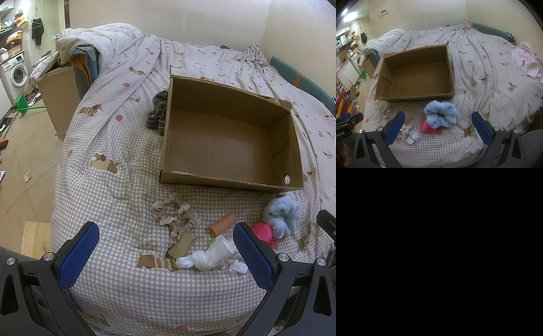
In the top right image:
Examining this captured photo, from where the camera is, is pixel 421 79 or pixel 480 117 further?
pixel 421 79

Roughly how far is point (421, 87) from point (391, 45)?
2.378 ft

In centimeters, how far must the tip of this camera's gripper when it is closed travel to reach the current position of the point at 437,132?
12.5

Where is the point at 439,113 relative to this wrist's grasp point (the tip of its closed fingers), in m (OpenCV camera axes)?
(0.000, 0.029, 0.082)

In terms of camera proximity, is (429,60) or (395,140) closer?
(395,140)

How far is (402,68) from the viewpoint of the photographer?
369 millimetres

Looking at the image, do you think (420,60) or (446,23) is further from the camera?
(446,23)

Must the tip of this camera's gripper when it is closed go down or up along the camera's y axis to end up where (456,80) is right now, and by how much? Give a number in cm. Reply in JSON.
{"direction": "up", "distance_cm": 7.4}

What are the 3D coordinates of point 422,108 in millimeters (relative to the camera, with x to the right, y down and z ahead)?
(-56, 66, 265)

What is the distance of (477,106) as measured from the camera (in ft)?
0.74

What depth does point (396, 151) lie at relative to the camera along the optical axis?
16.6 cm

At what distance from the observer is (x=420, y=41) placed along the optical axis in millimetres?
793

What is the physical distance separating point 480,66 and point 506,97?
0.22 meters

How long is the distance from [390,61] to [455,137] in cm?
39.8

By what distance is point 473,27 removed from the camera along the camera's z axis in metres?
1.07

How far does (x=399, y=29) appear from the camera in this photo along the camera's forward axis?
93.2 cm

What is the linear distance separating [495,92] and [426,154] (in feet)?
1.08

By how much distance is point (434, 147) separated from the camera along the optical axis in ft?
0.59

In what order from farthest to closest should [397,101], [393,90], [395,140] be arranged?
1. [393,90]
2. [397,101]
3. [395,140]

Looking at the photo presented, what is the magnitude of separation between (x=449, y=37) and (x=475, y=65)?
692 mm

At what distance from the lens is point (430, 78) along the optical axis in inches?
13.29

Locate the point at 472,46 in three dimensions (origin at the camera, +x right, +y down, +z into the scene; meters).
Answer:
(0.290, -0.379, 0.575)

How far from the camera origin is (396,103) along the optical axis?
0.940ft

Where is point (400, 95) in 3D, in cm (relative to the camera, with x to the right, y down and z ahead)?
(-16.7, 2.6, 31.8)

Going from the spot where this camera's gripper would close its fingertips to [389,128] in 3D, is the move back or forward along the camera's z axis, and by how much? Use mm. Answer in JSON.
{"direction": "back", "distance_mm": 64}

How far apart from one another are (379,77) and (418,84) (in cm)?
17.3

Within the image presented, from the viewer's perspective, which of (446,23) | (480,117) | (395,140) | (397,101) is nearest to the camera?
(480,117)
